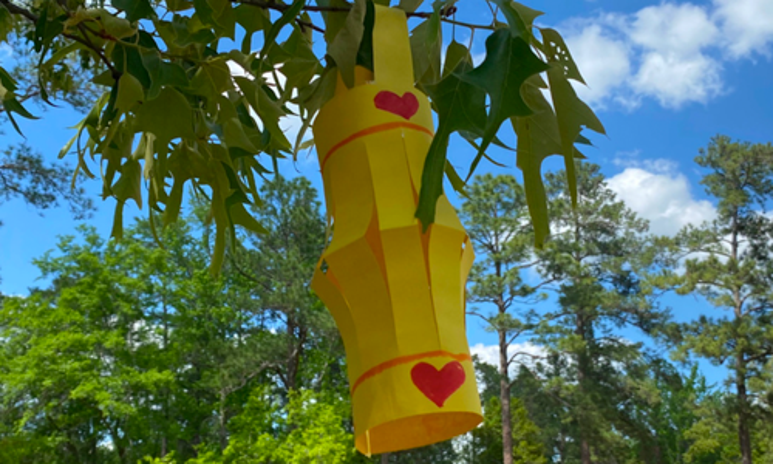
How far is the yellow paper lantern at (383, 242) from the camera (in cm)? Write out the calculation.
Opposite edges: (374, 22), (478, 420)
Real size: about 34.5 cm
Size in pixels = sqrt((478 - 374)^2 + (420 - 22)^2) = 411 px
Focal length: about 670 px
Distance from the camera = focal length * real size / size in pixels = 670 * 34.5 / 411 = 56.2 cm
